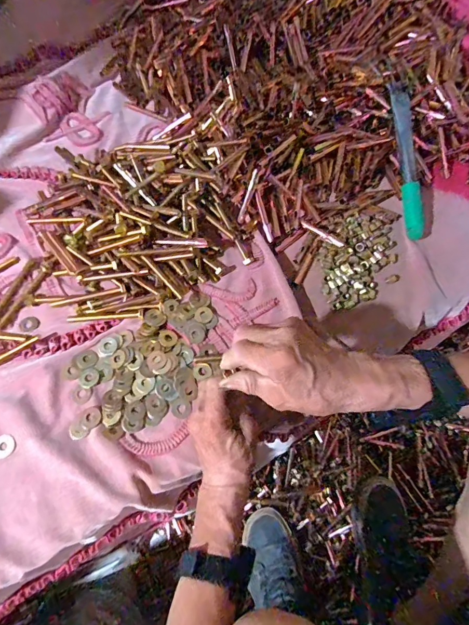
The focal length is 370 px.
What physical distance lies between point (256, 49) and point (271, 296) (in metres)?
0.513

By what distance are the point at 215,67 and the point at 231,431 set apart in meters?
0.652

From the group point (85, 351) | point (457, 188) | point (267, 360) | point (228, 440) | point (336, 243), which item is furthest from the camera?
point (457, 188)

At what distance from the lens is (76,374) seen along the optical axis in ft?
1.582

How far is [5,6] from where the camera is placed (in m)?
0.780

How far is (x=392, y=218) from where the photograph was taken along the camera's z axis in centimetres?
58.2

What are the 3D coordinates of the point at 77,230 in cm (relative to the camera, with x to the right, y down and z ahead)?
(-23.3, -12.1, 54.7)

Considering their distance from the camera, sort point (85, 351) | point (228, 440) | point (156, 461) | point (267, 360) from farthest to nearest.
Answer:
point (85, 351)
point (156, 461)
point (228, 440)
point (267, 360)

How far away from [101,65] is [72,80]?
8.6 centimetres

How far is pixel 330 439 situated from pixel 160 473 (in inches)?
16.82

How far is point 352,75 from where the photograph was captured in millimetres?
617

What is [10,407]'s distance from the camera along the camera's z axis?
46.2cm

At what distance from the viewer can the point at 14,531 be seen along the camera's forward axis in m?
0.415

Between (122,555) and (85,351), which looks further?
(122,555)

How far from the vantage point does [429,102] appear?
0.622 metres

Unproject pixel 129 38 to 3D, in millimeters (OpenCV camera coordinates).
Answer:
(-216, -562, 744)

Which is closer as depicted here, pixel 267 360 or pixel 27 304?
pixel 267 360

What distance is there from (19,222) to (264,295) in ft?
1.303

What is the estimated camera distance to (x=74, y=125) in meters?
0.663

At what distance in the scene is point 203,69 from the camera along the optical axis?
67.9 centimetres

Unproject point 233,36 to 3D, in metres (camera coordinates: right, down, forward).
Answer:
(-0.001, -0.524, 0.685)

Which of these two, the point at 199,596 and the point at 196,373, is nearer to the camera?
the point at 199,596

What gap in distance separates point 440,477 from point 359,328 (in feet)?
1.561
